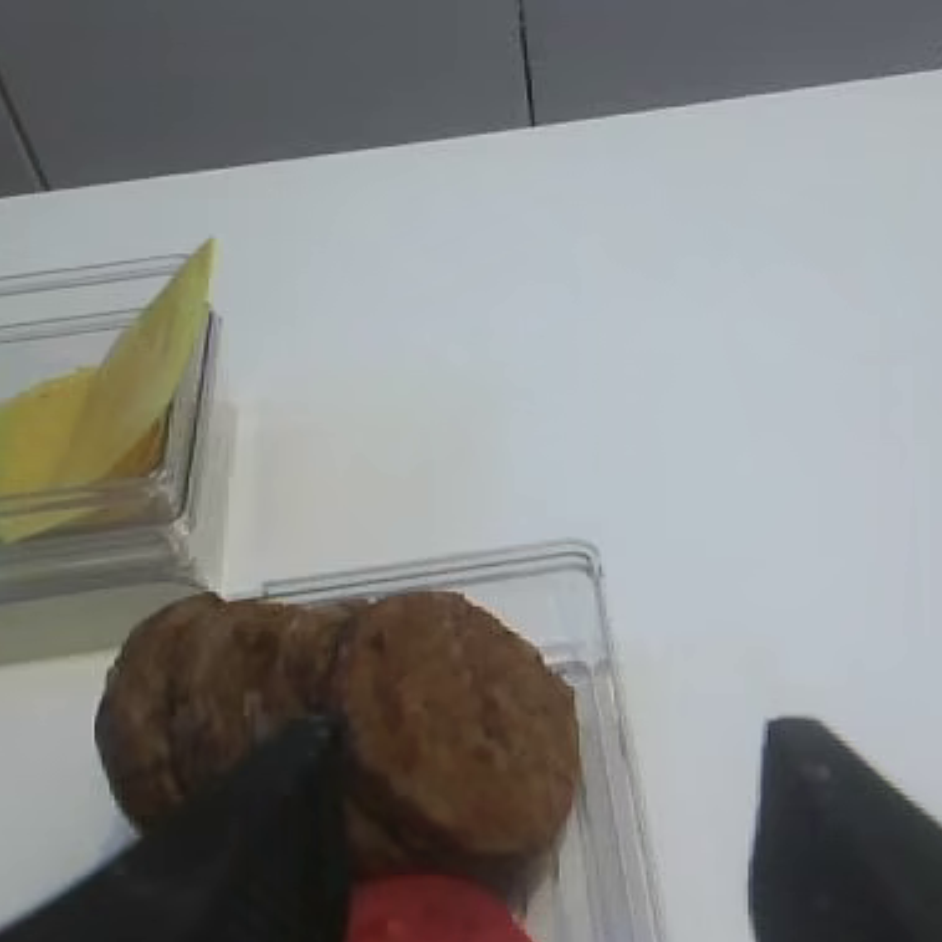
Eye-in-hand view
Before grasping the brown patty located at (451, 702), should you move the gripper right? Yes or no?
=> no
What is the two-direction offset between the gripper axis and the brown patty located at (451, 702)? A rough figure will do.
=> 3 centimeters to the left and 11 centimeters down
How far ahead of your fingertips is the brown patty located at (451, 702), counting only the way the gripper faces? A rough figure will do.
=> 22 centimeters
